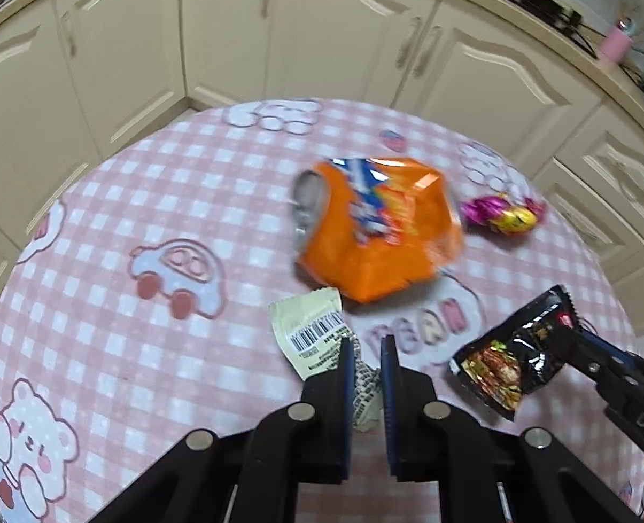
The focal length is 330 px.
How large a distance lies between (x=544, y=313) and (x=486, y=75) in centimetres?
63.4

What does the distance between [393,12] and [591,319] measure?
0.70 meters

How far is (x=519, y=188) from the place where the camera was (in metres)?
0.26

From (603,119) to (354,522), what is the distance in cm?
79.7

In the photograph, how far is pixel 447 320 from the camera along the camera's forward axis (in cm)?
19.3

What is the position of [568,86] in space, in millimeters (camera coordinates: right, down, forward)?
(493, -371, 463)

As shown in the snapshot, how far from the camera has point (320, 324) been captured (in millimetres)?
148

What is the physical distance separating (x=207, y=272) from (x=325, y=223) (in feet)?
0.26

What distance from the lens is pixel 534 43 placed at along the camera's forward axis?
44.3 cm

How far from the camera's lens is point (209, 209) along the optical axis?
204 mm

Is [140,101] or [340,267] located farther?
[140,101]

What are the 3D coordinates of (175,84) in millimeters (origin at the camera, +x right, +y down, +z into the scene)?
(-589, -675, 1048)

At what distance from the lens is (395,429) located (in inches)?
2.82

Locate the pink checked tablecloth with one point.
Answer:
(121,206)

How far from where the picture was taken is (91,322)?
16.0 centimetres

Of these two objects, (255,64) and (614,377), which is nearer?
(614,377)

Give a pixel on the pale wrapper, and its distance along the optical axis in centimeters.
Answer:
(311,329), 14.6 centimeters

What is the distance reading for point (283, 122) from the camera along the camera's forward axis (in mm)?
248

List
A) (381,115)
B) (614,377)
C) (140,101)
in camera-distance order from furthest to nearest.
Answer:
(140,101) > (381,115) > (614,377)
